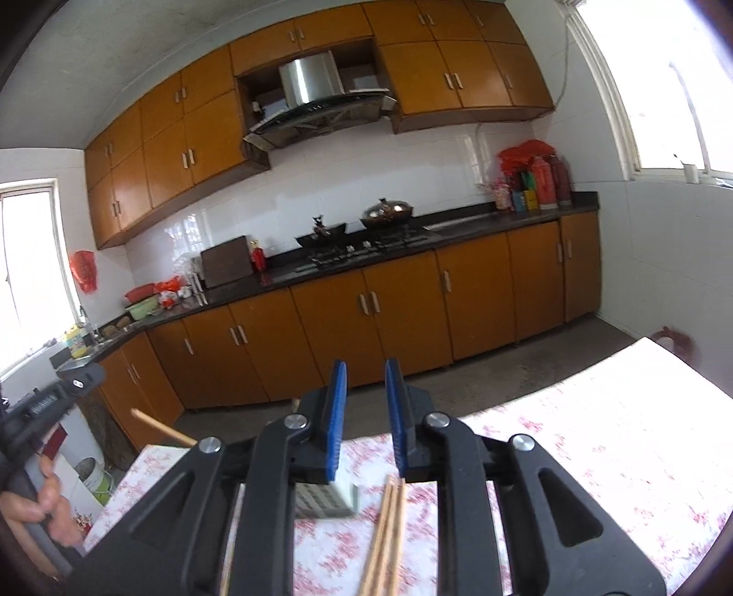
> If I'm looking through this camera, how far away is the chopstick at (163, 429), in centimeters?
21 centimeters
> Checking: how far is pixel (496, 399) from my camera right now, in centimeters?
120 centimeters
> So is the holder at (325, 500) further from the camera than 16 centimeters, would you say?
yes
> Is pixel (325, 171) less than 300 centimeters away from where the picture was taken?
yes
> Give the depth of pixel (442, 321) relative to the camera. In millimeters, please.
1459 millimeters
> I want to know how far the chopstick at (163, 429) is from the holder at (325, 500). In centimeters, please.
21 centimeters
